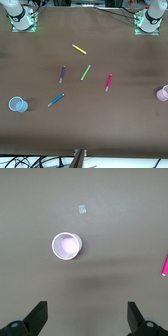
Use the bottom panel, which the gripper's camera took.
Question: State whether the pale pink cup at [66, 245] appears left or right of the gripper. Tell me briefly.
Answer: The pale pink cup at [66, 245]? left.

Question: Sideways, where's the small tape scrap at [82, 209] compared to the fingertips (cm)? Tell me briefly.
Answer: About 4.3 centimeters to the left.

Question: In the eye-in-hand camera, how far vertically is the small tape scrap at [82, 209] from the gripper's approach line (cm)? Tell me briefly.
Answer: Nudge it 19.5 centimeters up.

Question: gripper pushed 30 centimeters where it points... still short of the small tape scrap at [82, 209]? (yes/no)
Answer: Yes

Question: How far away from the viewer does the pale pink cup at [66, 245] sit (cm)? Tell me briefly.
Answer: Looks like 53.2 centimeters.

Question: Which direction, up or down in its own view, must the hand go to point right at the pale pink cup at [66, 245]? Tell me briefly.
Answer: Shift up, then it points at the pale pink cup at [66, 245].

